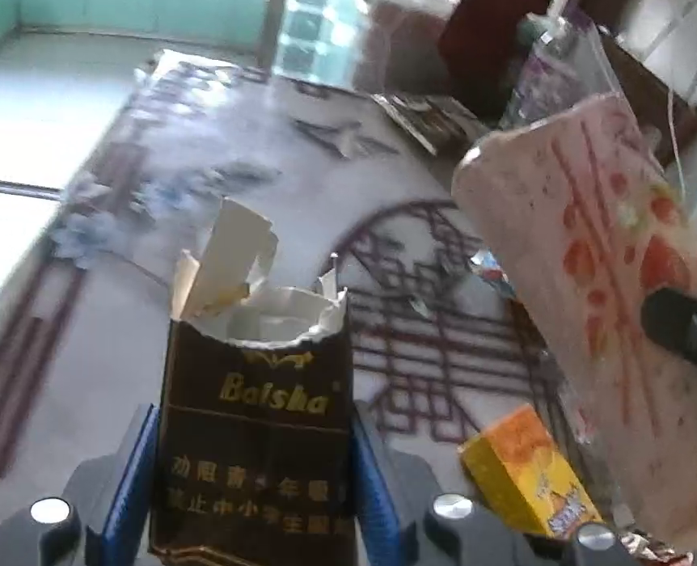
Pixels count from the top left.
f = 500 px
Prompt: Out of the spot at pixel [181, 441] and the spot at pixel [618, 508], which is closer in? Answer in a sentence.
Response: Comparing how far the spot at pixel [181, 441] and the spot at pixel [618, 508] are from the camera, the nearer is the spot at pixel [181, 441].

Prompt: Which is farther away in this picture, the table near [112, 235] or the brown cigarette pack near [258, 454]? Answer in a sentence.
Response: From the camera's viewpoint, the farther of the table near [112, 235] and the brown cigarette pack near [258, 454] is the table.

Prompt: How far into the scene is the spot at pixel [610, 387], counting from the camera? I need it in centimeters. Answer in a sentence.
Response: Seen from the camera, the spot at pixel [610, 387] lies at a depth of 14.5 cm.

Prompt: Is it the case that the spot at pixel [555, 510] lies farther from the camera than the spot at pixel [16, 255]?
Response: no

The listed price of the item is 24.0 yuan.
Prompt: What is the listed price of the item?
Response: The listed price of the item is 24.0 yuan.

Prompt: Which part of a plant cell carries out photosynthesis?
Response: Photosynthesis is carried out in the chloroplasts of a plant cell.

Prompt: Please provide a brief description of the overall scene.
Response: A gripper with blue-lined jaws is positioned around an open, dark cigarette pack above a table with a decorative printed surface. A small yellow and orange box and a pink object lie to the right, with further items towards the back. A pale floor and a green wall are visible in the background.

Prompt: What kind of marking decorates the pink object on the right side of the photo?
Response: The pink object is decorated with red, strawberry-like shapes and thin reddish lines.

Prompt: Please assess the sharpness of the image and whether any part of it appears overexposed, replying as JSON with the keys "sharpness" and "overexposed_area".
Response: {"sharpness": "somewhat soft and grainy", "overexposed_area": true}

